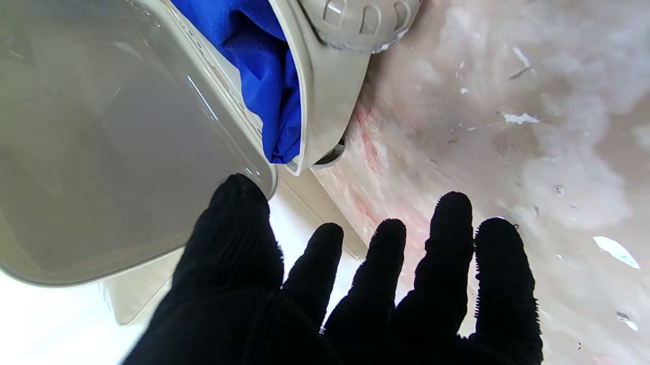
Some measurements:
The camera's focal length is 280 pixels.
Is pixel <532, 112> or is pixel <577, 317> the farther one from the camera?
A: pixel <577, 317>
B: pixel <532, 112>
A
Let me know the depth of pixel <582, 229>.
A: 4.9 inches
B: 7.4 inches
C: 3.3 inches
A
Which is closer: pixel <333, 211>, pixel <537, 60>?
A: pixel <537, 60>
B: pixel <333, 211>
A
What's the straight distance from pixel <532, 112> over to pixel <417, 149>?
A: 1.6 inches
B: 3.2 inches
C: 0.4 inches
D: 0.8 inches
B
Would you say pixel <544, 331> sits under 18 inches away from the camera?
A: Yes
B: No
A
In three-dimensional space, how far apart are pixel <544, 331> and pixel <333, 211>?
A: 26.1 inches
B: 7.7 inches
C: 14.2 inches
C
Checking: how far is pixel <417, 149> from my camera right now?
A: 13.3 inches
B: 4.3 inches
C: 7.6 inches
D: 2.5 inches
C
How far is it from pixel <577, 317> over to pixel <582, 229>?
A: 2.7 inches
B: 1.3 inches
A
